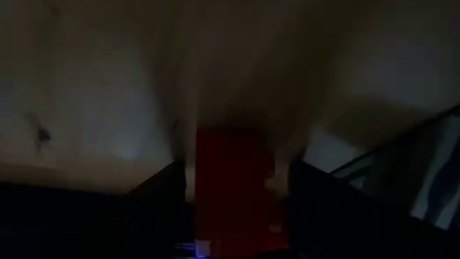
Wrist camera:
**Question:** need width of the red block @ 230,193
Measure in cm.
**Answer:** 2

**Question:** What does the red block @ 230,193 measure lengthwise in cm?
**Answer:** 4

